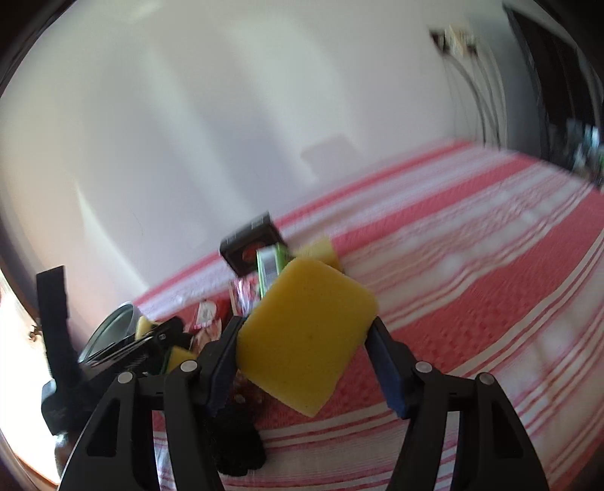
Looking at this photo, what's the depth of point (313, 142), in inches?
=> about 19.1 in
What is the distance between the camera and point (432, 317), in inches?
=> about 6.7 in
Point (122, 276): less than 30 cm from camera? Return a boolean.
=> false
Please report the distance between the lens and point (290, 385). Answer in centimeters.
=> about 9.1 cm
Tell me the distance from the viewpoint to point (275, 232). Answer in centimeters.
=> about 35.5 cm
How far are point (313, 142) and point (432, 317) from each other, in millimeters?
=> about 454 mm
